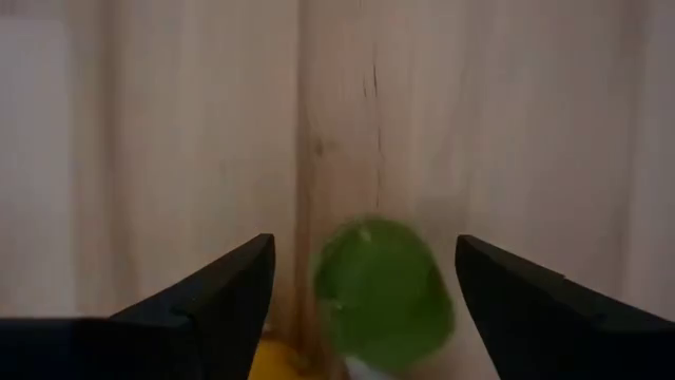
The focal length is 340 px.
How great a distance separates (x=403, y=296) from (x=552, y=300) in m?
0.052

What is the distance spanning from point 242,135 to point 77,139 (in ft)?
0.217

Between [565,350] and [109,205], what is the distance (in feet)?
0.513

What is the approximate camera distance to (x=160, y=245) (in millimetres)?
139

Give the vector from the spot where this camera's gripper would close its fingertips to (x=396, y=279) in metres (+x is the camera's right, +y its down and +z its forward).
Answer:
(0.008, 0.009, 0.001)

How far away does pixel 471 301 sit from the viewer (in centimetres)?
9.6

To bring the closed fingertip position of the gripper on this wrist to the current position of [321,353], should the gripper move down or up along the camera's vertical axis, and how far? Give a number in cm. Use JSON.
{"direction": "down", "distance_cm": 4.8}

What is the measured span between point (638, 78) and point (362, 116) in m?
0.112

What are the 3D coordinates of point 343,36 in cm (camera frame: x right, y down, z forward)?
(0.1, -6.1, 13.3)

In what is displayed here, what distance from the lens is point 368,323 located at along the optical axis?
110 mm

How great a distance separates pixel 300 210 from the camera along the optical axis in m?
0.138

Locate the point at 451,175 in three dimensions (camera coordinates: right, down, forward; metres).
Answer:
(0.045, -0.007, 0.137)

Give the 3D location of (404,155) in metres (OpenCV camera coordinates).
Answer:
(0.026, -0.015, 0.137)

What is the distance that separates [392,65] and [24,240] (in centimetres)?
16.5

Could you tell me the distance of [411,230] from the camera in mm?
139

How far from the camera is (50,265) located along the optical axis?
13.9cm

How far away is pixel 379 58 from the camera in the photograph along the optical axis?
13.4cm

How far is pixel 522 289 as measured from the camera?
74 millimetres

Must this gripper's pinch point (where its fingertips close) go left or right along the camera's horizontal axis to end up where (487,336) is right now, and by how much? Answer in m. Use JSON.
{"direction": "right", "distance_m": 0.029}

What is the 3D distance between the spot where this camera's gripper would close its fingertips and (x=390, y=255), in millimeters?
7

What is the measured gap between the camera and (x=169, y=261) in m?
0.139

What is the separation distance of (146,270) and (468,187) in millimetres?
136
